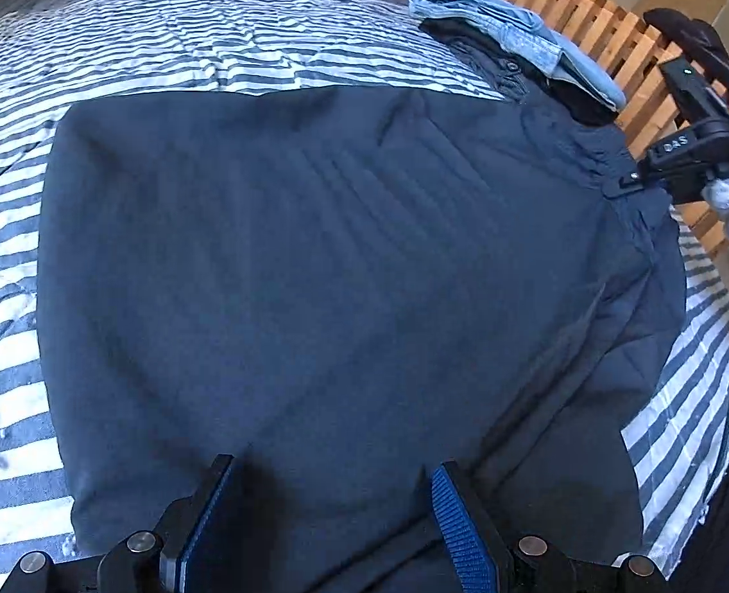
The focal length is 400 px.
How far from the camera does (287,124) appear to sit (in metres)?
0.204

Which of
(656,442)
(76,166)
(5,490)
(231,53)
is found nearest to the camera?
(5,490)

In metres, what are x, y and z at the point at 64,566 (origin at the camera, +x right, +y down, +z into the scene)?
(-0.065, 0.056, 0.052)

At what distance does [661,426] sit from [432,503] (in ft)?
0.617

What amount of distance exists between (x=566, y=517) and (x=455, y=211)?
0.154m

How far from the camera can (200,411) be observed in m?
0.110

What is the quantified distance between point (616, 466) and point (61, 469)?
211mm

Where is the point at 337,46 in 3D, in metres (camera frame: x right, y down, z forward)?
(-0.023, -0.275, 0.370)

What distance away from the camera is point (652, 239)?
28.4 cm

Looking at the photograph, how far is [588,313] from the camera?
186mm

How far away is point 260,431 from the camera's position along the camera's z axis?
112 millimetres

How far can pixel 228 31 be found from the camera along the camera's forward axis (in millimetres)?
341

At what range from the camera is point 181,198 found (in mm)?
154

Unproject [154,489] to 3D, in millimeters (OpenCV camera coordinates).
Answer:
(-59, 53, 91)

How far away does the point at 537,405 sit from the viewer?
146 mm

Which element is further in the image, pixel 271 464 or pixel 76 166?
pixel 76 166

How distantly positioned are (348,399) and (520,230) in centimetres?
14.9

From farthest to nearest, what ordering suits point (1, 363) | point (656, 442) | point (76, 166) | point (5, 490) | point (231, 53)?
point (231, 53) → point (656, 442) → point (76, 166) → point (1, 363) → point (5, 490)

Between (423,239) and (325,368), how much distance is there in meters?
0.084

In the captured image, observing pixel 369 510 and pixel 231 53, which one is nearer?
pixel 369 510

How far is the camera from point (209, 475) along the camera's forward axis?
0.289 ft

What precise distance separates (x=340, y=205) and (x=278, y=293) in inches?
2.27

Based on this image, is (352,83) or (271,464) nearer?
(271,464)
